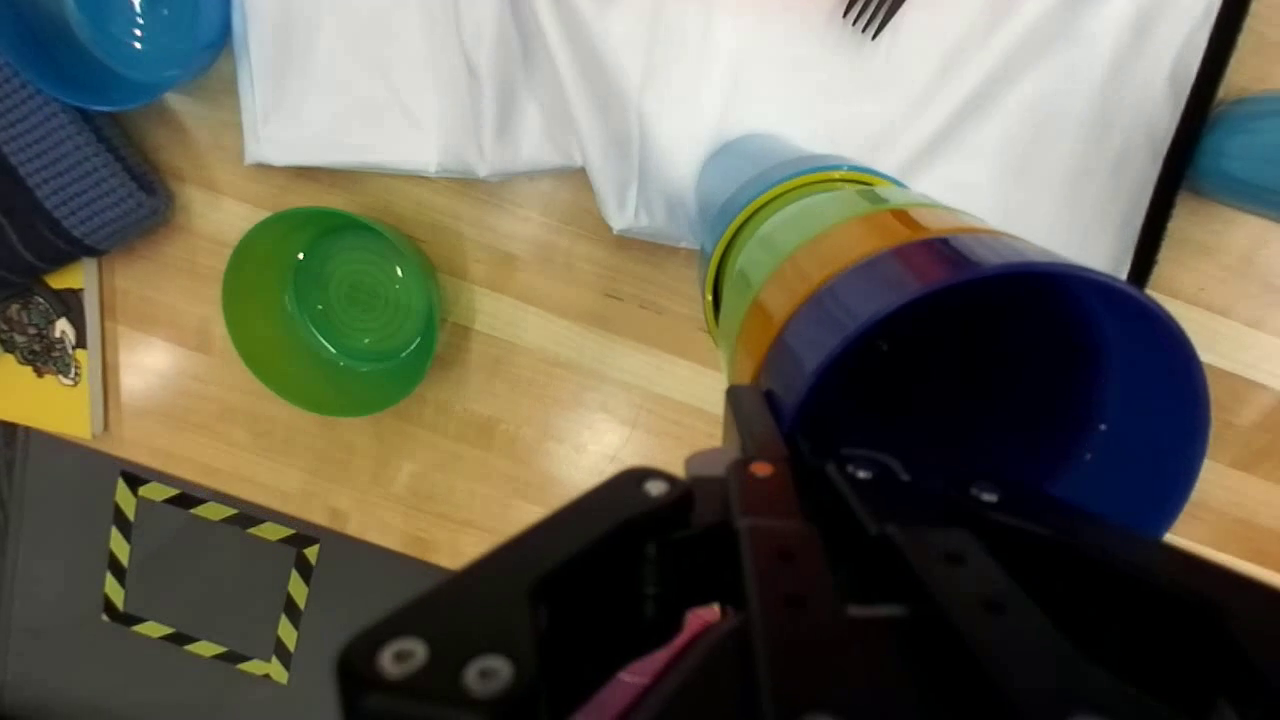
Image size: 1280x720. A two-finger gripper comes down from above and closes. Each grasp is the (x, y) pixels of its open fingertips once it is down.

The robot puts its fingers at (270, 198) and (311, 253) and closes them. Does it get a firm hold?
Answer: Yes

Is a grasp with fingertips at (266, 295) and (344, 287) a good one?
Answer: No

